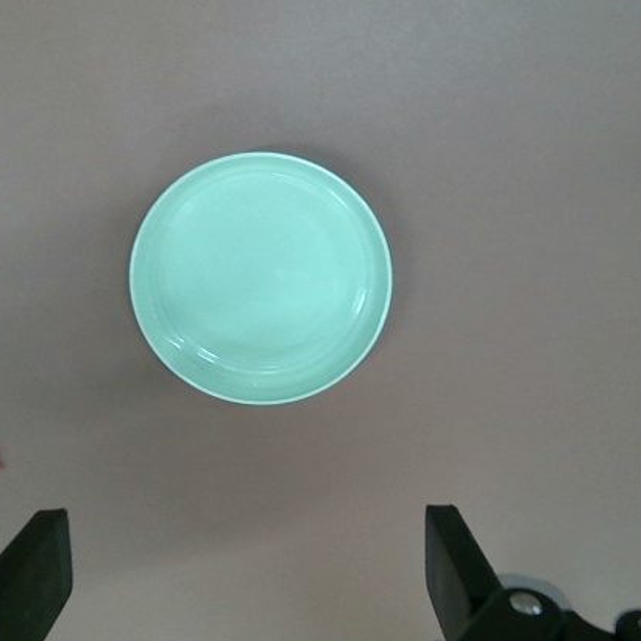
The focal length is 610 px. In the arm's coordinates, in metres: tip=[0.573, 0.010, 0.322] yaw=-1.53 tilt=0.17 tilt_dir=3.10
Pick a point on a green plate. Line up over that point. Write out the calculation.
Green plate: pixel (261, 261)
Where the gripper would land: (274, 260)
Error right in the image ≈ -0.011 m
Error up in the image ≈ 0.000 m
Image right, in the arm's axes = (cos(yaw), sin(yaw)) = (cos(-1.53), sin(-1.53)) = (0.041, -0.999)
Image up, in the arm's axes = (-sin(yaw), cos(yaw)) = (0.999, 0.041)
Move = error right · image right + error up · image up = -0.011 · (0.041, -0.999) + 0.000 · (0.999, 0.041) = (0.000, 0.011) m
New position = tip + move = (0.573, 0.010) + (0.000, 0.011) = (0.573, 0.021) m
Length of the move = √(0.000² + 0.011²) = 0.011 m
Lined up already (within 0.02 m)? 0.011 < 0.02, so yes
